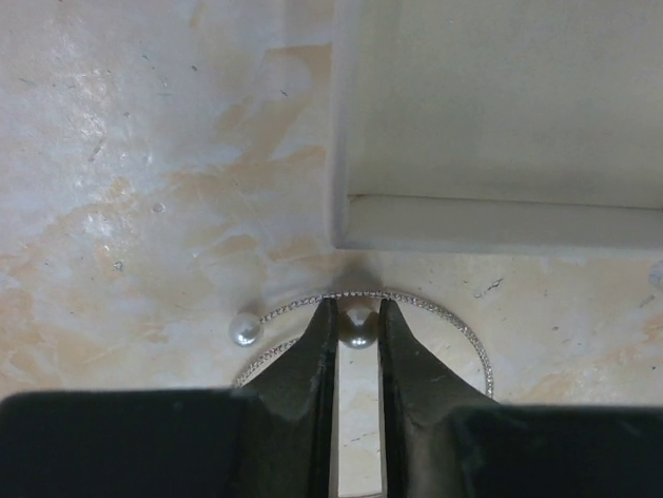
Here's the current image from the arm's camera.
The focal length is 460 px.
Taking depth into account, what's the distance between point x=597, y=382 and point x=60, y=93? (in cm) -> 21.0 cm
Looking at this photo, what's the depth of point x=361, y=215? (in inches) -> 4.8 in
